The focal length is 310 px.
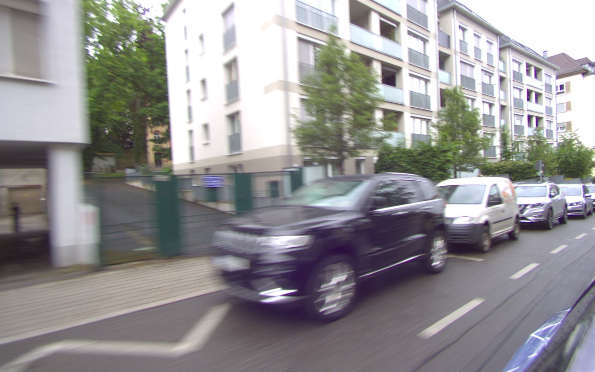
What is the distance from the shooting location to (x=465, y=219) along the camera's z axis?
7115 mm

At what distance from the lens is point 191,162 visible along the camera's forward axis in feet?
72.7

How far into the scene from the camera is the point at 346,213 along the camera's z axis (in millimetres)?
4011

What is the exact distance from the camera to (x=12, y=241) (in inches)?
482

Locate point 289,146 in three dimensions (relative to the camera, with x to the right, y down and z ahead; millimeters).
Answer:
(-197, -1544, 13797)

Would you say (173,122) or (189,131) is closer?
(189,131)

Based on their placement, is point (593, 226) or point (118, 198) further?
point (593, 226)

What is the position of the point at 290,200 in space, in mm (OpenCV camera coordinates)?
(-55, 292, 5228)

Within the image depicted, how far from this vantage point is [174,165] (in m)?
25.1

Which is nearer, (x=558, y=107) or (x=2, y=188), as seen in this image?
(x=2, y=188)

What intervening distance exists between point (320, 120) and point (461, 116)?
923 centimetres

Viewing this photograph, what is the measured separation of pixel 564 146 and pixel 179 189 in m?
41.3

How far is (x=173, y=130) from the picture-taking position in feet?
81.8

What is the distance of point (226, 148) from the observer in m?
17.9

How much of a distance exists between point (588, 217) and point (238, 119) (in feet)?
58.0

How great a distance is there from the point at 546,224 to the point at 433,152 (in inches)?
203

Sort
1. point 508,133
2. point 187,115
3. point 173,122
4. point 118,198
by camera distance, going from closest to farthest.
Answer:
point 118,198, point 187,115, point 173,122, point 508,133

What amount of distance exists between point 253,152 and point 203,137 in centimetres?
645

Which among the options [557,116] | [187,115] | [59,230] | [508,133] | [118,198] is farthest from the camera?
[557,116]

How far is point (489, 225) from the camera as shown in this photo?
289 inches

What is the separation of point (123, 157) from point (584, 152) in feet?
258

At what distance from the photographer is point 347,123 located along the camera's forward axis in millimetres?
9827

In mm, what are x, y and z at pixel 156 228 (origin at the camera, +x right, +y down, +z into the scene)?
(-2776, 900, 6240)
